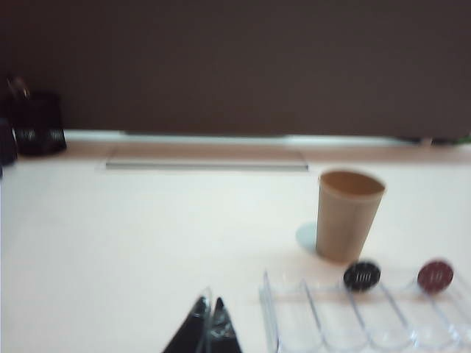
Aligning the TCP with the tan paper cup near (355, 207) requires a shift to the right.
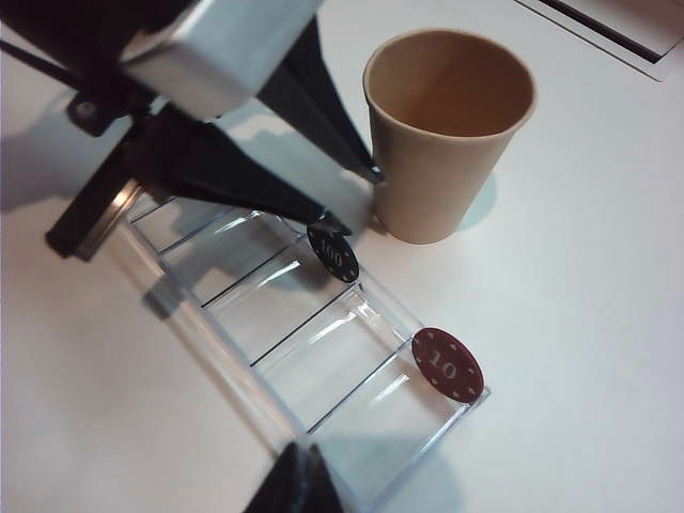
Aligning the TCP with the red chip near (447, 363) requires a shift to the right.
